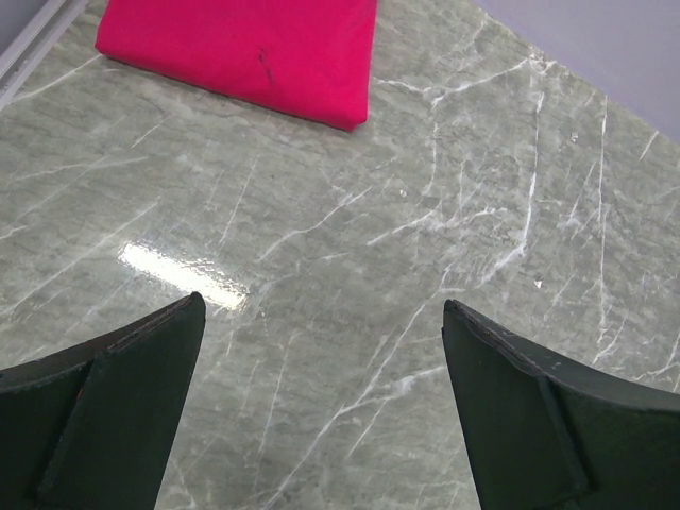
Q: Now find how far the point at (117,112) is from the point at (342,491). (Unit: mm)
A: 362 mm
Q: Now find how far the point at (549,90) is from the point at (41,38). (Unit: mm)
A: 526 mm
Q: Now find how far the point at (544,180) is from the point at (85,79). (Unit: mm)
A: 465 mm
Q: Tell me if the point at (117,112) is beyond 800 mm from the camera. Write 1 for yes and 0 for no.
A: 0
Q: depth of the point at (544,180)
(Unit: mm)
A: 470 mm
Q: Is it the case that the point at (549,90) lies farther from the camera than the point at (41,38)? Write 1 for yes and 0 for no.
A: 1
